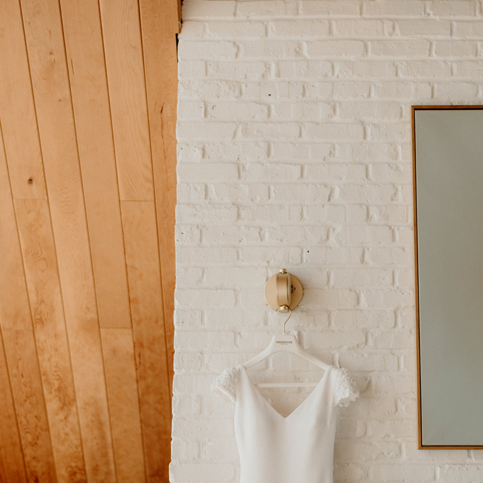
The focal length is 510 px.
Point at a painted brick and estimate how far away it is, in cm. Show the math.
Position in the image: (299, 28)
Opposite edges: (269, 29), (329, 27)
Apparent span = √((329 − 269)² + (29 − 27)²) = 60 px
Real span ≈ 24.4 cm
Distance = focal length × real span / apparent span = 510 × 24.4 / 60 = 207.4 cm
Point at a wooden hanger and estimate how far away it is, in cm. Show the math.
Position in the image: (286, 347)
Opposite edges: (242, 363), (331, 365)
Apparent span = √((331 − 242)² + (365 − 363)²) = 89 px
Real span ≈ 35.8 cm
Distance = focal length × real span / apparent span = 510 × 35.8 / 89 = 205.1 cm
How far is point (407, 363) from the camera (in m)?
2.120
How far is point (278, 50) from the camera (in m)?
2.083
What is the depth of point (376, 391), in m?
2.122
